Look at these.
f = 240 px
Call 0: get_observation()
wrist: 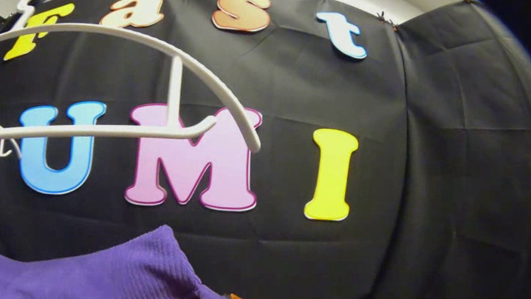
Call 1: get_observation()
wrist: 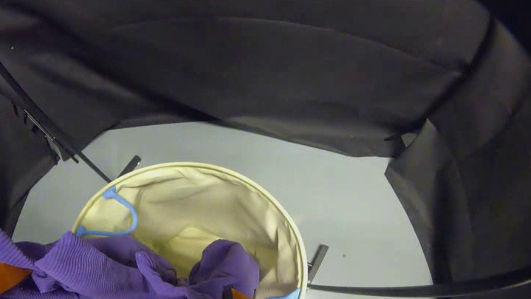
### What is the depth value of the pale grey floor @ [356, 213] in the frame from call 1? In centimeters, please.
Roughly 77.9 cm from the viewpoint.

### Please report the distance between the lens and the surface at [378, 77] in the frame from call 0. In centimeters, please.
Somewhere near 82.5 cm.

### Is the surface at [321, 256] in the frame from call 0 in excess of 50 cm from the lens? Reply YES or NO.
YES

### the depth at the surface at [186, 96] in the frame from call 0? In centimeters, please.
I'd say 61.7 cm.

